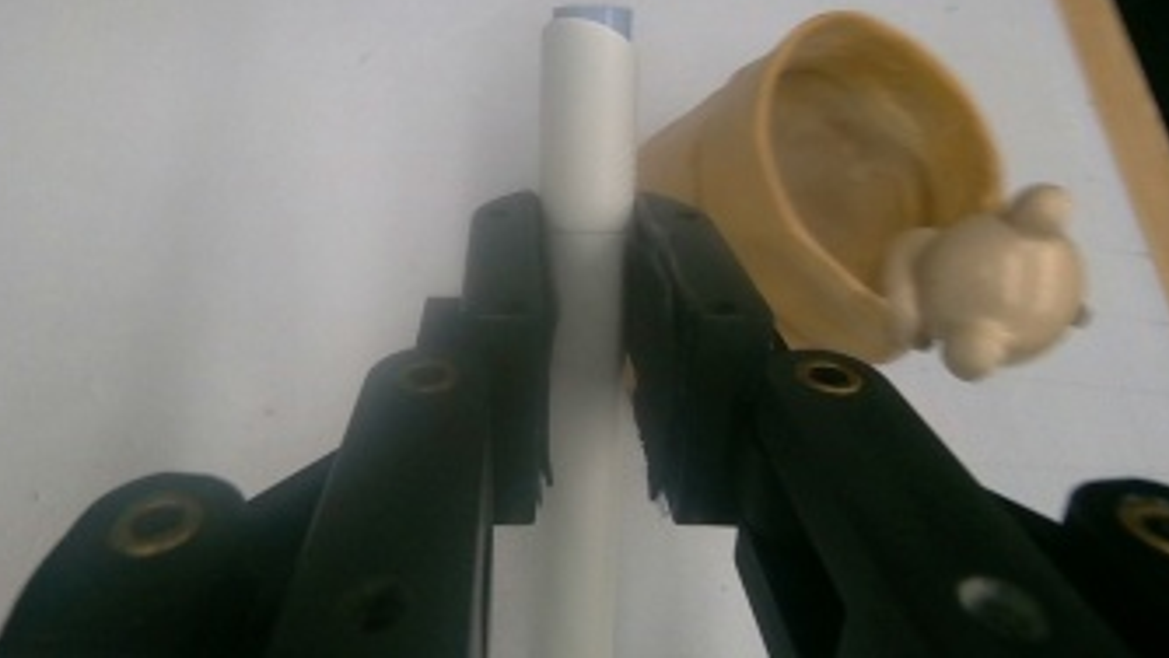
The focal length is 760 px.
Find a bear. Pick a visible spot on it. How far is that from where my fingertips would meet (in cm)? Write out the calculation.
Where the fingertips would meet: at (583, 282), depth ≈ 11.2 cm
Bear: at (995, 278), depth ≈ 12.6 cm
Forward = object depth - fingertip depth = 12.6 - 11.2 = 1.4 cm
Right of the fingertips ≈ 7.0 cm
Down from the fingertips ≈ 0.0 cm
Distance = √(forward² + right² + down²) = √(1.4² + 7.0² + 0.0²) = 7.1 cm
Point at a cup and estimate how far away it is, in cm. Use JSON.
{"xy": [834, 194], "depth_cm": 19.5}
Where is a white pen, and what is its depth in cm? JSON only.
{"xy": [589, 253], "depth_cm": 9.6}
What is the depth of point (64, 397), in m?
0.15
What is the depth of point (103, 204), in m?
0.17
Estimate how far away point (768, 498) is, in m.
0.07
